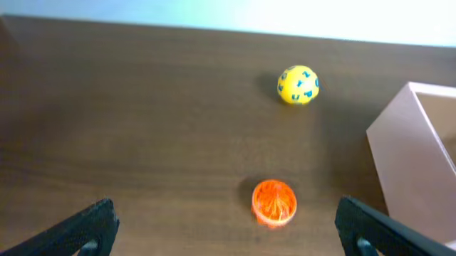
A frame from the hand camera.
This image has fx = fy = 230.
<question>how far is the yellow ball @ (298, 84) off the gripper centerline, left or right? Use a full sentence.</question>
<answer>The side offset from the fingertips to the yellow ball @ (298, 84) works out to 4.2in to the right.</answer>
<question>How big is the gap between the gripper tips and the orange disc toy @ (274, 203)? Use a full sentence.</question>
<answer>Measured at the fingertips, my distance to the orange disc toy @ (274, 203) is 7.3in.</answer>
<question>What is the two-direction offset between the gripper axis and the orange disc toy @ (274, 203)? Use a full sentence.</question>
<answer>To line the gripper up with the orange disc toy @ (274, 203) in its own frame, it should move 2.1in to the right and 4.8in down.</answer>
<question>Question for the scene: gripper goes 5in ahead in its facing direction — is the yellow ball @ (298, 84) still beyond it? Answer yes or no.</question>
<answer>Yes.</answer>
